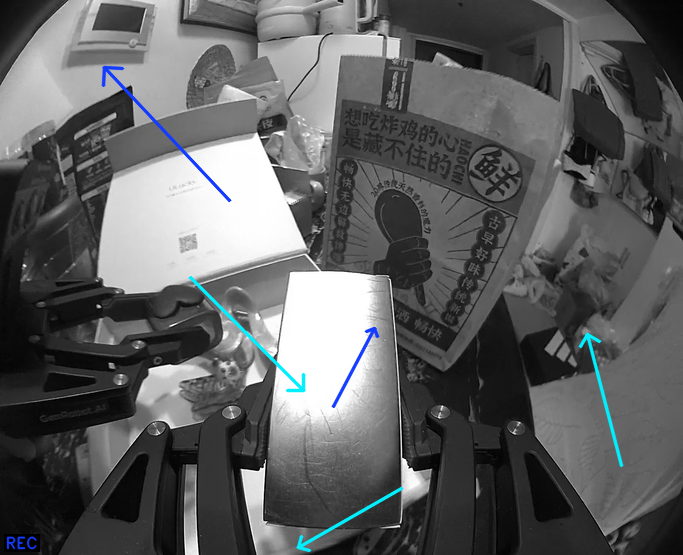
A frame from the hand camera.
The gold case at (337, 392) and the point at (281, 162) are 15.2 inches apart.
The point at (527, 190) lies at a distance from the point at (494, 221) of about 1.2 inches.
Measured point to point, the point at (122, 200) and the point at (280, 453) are 12.9 inches apart.
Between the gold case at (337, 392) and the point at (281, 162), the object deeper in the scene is the point at (281, 162).
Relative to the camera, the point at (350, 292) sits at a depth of 4.2 inches.
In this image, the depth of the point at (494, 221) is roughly 5.3 inches.
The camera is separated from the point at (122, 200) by 8.9 inches.
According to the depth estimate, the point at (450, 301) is 7.2 inches from the camera.
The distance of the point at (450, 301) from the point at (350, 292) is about 4.3 inches.
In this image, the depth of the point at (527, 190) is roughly 4.4 inches.
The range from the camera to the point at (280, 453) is 2.8 inches.
